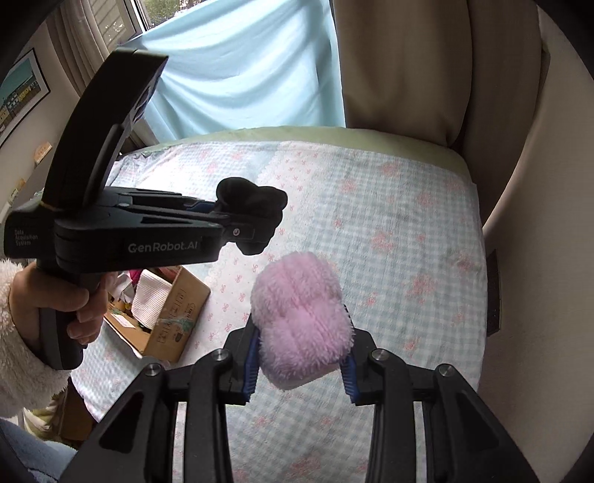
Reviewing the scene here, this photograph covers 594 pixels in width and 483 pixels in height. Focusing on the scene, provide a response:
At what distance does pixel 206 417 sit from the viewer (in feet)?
0.155

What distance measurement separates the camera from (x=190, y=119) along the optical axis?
1.023m

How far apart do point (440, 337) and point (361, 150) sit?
47.5cm

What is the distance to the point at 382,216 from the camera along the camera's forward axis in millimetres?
424

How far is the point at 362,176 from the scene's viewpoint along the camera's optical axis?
0.490 meters

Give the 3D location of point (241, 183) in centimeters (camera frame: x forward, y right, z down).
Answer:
(15.2, -3.9, -5.0)

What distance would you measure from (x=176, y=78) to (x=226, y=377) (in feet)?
4.319

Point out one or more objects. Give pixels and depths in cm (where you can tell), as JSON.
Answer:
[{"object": "bed", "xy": [408, 230], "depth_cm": 39.5}, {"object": "brown curtain", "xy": [401, 63]}, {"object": "light blue sheet", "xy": [241, 67], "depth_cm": 69.4}, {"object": "cardboard box", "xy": [175, 316], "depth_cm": 34.0}]

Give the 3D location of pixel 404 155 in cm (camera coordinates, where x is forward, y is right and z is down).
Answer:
(50.5, 27.8, -25.7)

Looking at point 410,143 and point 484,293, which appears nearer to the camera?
point 484,293

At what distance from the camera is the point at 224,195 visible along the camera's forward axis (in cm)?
14.7

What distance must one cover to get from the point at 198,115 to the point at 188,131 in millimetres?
172

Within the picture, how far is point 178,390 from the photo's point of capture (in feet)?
0.199

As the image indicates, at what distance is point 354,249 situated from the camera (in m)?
0.404

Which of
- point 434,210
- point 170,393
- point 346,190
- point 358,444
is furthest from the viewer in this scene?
point 346,190

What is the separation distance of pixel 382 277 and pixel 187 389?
1.155ft

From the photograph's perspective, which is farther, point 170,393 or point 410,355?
point 410,355

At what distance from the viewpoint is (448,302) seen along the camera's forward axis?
1.022ft
